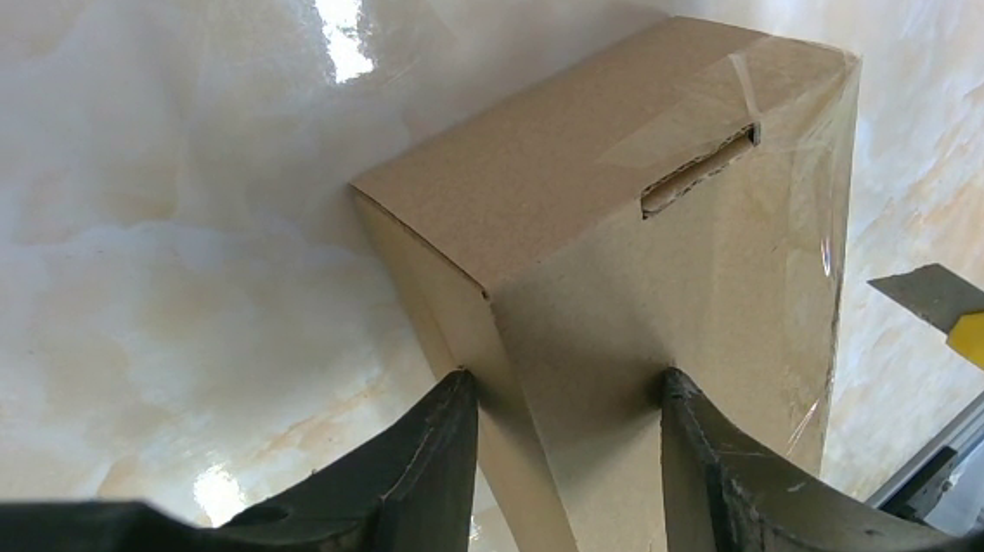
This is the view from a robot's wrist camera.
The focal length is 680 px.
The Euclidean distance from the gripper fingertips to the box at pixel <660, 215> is 5.1 cm.
